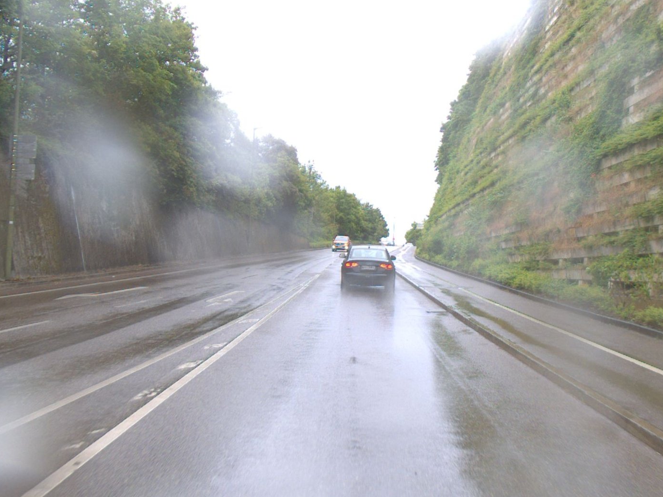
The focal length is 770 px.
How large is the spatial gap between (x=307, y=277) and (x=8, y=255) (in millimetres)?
11898

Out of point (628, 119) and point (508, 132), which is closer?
point (628, 119)

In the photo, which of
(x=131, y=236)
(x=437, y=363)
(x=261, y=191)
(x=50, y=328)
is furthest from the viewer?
(x=261, y=191)

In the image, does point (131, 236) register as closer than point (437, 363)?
No

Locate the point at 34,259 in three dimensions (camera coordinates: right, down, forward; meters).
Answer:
(-8.55, 0.30, 22.79)

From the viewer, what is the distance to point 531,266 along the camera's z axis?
26581mm

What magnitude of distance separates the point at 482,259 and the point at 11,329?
22144mm

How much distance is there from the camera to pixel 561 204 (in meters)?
24.6

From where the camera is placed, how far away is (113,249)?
93.8 feet

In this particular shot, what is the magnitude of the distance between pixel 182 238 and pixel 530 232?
17.1 meters

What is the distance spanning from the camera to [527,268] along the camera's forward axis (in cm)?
2548

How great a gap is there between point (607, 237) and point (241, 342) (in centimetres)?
1095

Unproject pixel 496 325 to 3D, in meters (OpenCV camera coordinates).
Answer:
(3.05, 1.36, 14.20)

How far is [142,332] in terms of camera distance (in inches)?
511

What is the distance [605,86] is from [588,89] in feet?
9.66

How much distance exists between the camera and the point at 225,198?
4500cm

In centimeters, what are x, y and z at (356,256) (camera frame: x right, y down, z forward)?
(77, 23, 2393)

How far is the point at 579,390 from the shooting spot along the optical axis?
815 cm

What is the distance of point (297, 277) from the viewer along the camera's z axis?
30.4m

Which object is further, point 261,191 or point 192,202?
point 261,191

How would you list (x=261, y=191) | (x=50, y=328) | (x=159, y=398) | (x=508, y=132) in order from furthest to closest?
(x=261, y=191), (x=508, y=132), (x=50, y=328), (x=159, y=398)

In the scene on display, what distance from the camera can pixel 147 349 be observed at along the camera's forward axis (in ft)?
36.0

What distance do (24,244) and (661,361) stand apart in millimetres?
18123
